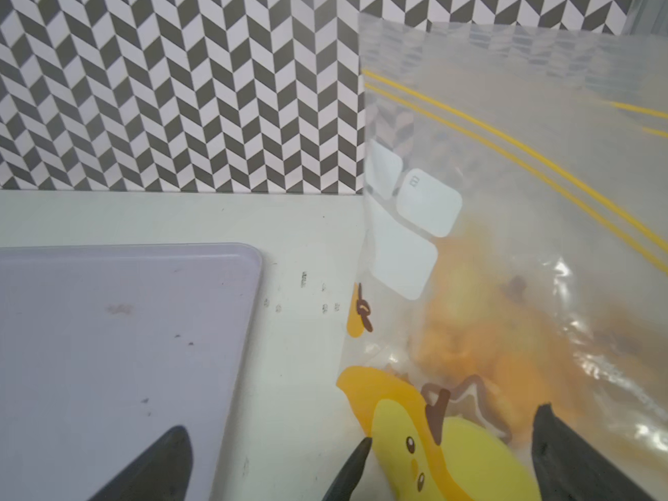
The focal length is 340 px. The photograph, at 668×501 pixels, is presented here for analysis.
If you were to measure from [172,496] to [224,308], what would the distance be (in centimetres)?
21.4

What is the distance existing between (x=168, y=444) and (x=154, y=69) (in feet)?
1.42

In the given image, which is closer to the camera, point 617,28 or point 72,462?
point 72,462

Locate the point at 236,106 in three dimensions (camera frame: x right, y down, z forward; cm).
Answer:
(-12.2, -16.8, 42.3)

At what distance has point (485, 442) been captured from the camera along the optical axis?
0.441ft

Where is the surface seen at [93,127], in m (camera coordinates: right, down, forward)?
(-0.311, -0.149, 0.436)

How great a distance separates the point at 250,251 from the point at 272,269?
1.25 inches

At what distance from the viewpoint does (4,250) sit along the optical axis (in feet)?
1.09

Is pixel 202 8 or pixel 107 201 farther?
pixel 107 201

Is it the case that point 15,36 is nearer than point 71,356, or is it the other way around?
point 71,356

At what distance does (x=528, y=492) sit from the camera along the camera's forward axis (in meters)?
0.07

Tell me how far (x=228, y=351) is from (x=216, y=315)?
0.127ft

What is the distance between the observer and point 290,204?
445 mm

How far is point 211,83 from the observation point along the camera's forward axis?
0.41m

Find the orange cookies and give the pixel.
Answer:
[488, 351]

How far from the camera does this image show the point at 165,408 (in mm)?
223

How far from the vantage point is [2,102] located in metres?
0.42

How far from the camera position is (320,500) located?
186 mm
